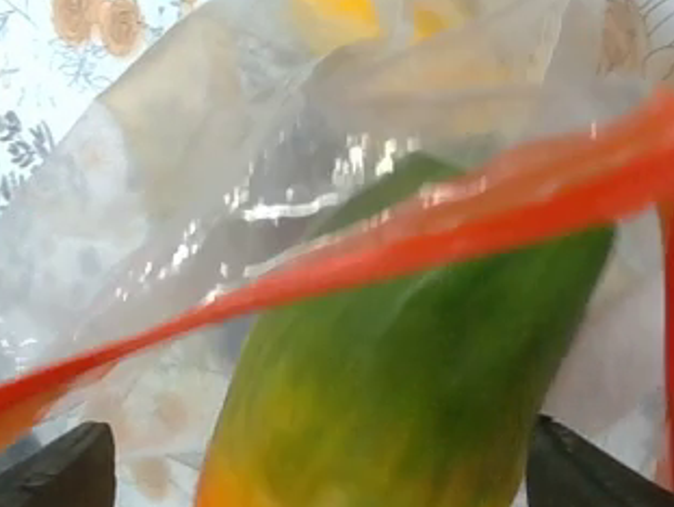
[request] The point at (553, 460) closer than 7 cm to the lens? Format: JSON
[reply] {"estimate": false}
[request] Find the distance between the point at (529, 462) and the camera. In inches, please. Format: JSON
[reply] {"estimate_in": 5.7}
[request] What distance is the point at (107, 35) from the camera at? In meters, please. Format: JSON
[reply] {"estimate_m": 0.430}
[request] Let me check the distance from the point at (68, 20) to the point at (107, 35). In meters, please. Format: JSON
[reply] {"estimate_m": 0.036}
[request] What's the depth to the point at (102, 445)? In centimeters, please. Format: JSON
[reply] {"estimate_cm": 13.8}
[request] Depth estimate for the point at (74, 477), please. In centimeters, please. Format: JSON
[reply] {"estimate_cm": 12.1}
